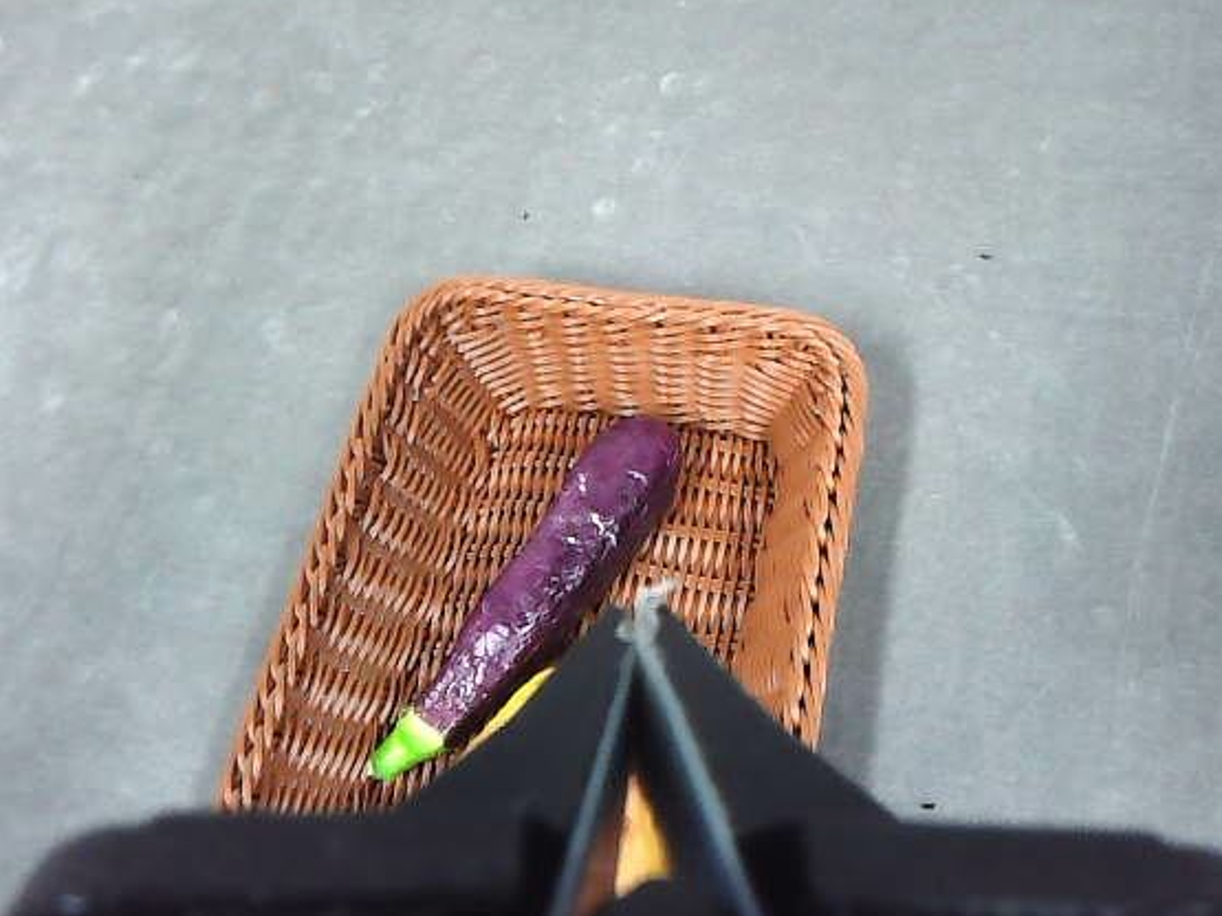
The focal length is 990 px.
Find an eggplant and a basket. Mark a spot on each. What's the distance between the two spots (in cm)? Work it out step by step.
Eggplant: at (549, 575), depth ~ 36.9 cm
Basket: at (798, 505), depth ~ 37.7 cm
Difference in the image plane ~ 9.7 cm
Depth difference = 37.7 - 36.9 = 0.8 cm
Straight-line distance = sqrt(difference in the image plane**2 + depth difference**2) = sqrt(9.7**2 + 0.8**2) = 9.7 cm
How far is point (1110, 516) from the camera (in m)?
0.404
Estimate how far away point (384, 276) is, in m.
0.495
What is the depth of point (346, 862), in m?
0.054
